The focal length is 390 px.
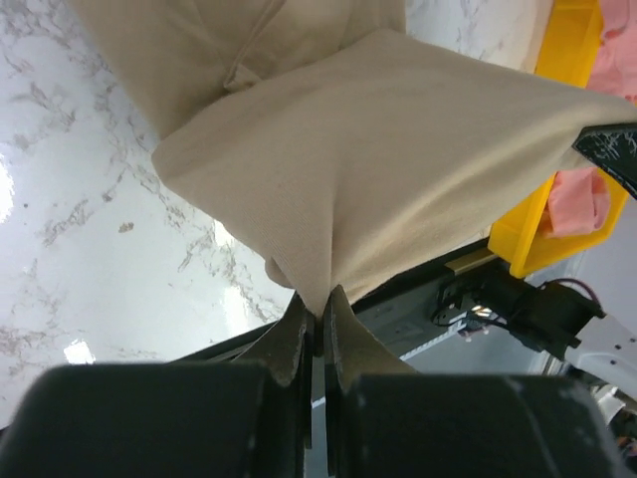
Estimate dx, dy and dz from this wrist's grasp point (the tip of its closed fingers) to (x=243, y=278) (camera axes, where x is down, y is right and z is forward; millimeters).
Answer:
(15, -71, 202)

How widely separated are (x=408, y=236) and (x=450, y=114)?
6.6 centimetres

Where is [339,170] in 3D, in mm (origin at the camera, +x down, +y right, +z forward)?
(-29, 7, 161)

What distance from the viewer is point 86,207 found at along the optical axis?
256 mm

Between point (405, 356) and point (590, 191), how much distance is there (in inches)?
13.31

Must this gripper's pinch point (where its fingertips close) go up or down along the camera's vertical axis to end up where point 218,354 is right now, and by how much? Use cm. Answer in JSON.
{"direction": "down", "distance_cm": 9.1}

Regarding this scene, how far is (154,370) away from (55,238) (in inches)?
10.83

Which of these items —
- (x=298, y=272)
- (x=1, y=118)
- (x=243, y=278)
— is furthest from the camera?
(x=243, y=278)

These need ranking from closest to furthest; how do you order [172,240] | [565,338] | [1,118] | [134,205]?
[1,118], [134,205], [172,240], [565,338]

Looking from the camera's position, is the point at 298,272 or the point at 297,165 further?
the point at 297,165

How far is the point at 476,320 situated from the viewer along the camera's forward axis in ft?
1.951

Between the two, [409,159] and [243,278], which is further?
[243,278]

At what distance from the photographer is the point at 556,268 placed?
2.259 ft

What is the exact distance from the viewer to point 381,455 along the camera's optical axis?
0.097 ft

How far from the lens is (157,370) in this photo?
0.033 meters

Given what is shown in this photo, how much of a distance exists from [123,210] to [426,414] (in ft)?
0.929

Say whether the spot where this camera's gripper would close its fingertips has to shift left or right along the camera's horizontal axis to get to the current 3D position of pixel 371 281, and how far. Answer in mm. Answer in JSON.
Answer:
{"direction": "right", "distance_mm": 21}

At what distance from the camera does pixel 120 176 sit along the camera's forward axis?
0.852 feet

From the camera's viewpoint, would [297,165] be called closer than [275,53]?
Yes

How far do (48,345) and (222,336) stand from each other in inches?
5.38

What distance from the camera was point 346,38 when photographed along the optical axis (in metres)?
0.289

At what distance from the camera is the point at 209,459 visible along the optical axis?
29 mm

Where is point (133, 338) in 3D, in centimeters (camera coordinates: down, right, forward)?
(8.0, -15.6, 31.9)

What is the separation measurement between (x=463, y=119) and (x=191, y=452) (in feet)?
0.600

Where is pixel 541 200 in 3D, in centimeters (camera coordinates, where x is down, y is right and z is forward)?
(-4.6, 25.3, 44.9)

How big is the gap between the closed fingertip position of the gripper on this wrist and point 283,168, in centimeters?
5.4

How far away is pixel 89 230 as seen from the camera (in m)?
0.264
